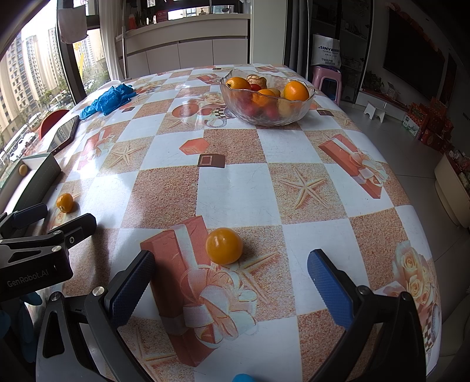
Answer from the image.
In the wrist camera's frame, what's the left/right, up/down and forward/back translation from the pink stool at 327,80 to the yellow fruit at 235,83? (Unit: mm)
=> left 852, down 929, back 986
in this photo, which way does the small orange fruit at 224,244 have to slide to end up at the pink stool at 327,80: right or left?
=> right
Does the small orange fruit at 224,244 measure wider than 40mm? (yes/no)
=> no
Which way, closer to the camera or farther from it, must the small orange fruit at 224,244 be carried to arrive at the yellow fruit at 235,83?
=> farther
